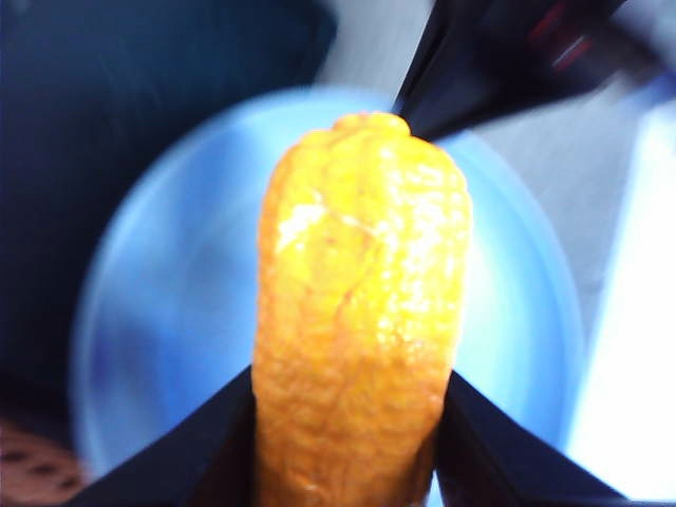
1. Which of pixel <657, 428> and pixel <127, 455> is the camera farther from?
Pixel <657, 428>.
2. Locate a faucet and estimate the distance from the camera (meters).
I can't find the faucet in this picture.
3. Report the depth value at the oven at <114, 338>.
I can't see the oven here.
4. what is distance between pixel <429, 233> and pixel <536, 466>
0.041 metres.
